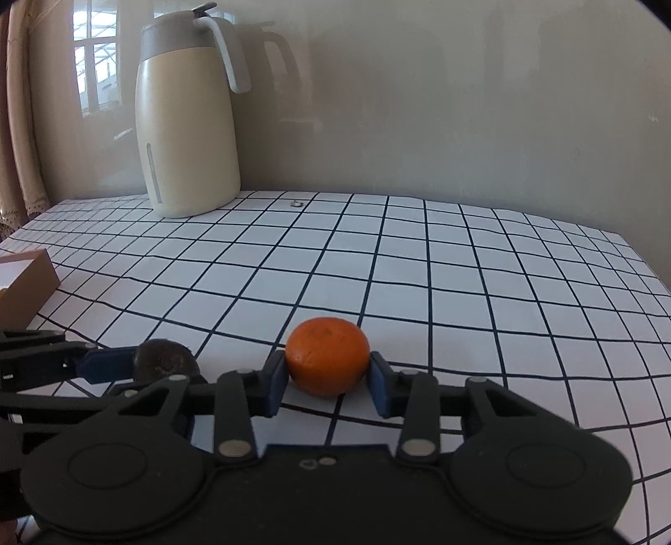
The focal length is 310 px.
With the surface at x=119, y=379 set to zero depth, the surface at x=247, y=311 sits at eight centimetres.
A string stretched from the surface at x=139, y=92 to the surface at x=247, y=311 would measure thirty-two centimetres.
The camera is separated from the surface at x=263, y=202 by thirty-nine centimetres.
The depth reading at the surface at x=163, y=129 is twenty-nine centimetres.
